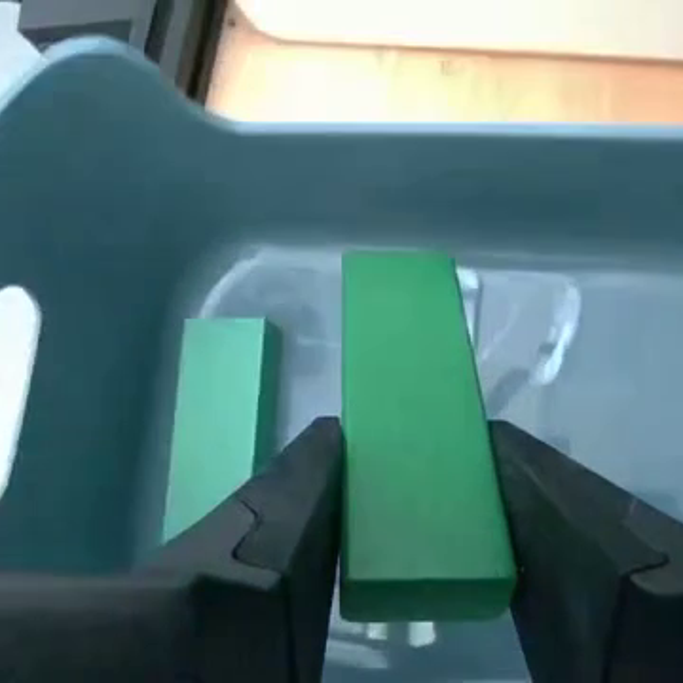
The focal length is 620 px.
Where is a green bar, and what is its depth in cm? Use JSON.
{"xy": [412, 437], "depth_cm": 9.5}
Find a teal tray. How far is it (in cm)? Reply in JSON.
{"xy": [92, 171], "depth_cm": 13.7}
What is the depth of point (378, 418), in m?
0.098
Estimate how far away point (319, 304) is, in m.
0.177
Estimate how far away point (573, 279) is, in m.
0.165
